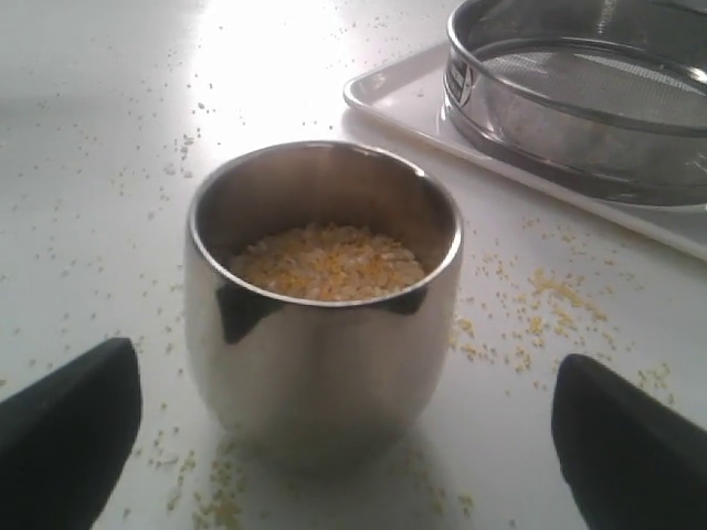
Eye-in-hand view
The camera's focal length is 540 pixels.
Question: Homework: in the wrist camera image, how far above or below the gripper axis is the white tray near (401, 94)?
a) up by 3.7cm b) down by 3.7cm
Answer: a) up by 3.7cm

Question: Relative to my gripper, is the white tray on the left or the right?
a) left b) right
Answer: b) right

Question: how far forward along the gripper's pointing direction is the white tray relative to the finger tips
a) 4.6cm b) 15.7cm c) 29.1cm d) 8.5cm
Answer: c) 29.1cm

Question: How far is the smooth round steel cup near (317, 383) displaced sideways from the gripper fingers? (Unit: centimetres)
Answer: left by 0.8cm

